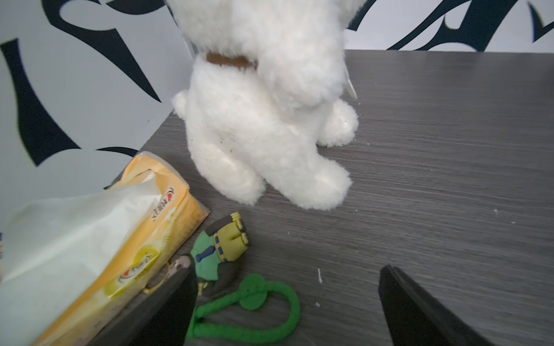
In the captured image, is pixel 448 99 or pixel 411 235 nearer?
pixel 411 235

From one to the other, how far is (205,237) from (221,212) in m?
0.04

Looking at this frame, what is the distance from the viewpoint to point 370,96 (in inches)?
11.25

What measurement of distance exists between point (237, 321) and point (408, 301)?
11.5 centimetres

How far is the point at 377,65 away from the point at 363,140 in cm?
19.5

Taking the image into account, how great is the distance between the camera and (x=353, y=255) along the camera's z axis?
6.28 inches

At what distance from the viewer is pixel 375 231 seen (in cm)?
16.9

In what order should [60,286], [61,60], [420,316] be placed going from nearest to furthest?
[420,316]
[60,286]
[61,60]

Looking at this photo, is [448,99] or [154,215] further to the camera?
[448,99]

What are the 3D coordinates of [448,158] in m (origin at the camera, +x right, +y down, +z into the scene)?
(0.180, -0.014, 0.204)

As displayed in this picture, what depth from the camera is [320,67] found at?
0.304ft

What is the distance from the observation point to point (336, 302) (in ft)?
0.47

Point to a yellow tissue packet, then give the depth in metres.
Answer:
[101, 241], 0.150 metres

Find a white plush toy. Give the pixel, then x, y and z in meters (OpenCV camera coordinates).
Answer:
(265, 102), at (-0.007, -0.042, 0.127)

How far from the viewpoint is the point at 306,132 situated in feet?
0.47

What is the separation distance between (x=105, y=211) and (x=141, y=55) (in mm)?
314

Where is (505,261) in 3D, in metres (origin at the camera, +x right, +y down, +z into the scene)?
(0.170, 0.062, 0.144)

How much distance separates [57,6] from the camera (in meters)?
0.25

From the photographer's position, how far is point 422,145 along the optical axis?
217 millimetres
